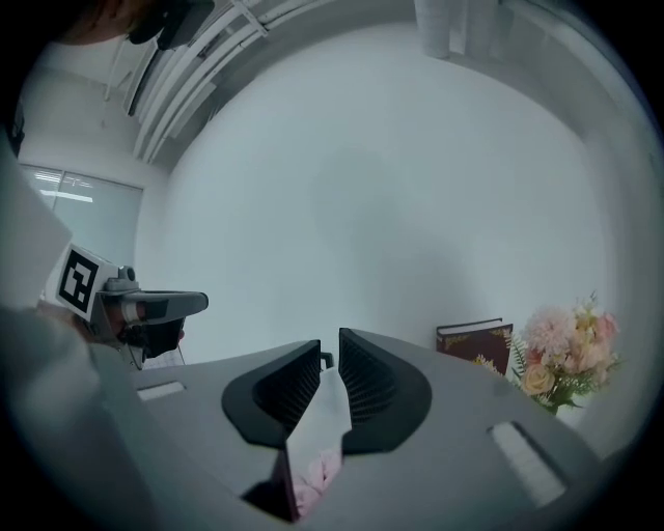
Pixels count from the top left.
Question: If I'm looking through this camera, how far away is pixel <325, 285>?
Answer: 41.4 cm

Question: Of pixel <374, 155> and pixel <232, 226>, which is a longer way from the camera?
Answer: pixel <232, 226>

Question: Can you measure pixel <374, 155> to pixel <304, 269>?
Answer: 36.9 cm

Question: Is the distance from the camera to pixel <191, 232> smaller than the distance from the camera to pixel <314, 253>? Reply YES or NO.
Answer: NO

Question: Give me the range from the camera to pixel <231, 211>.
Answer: 58.7 cm

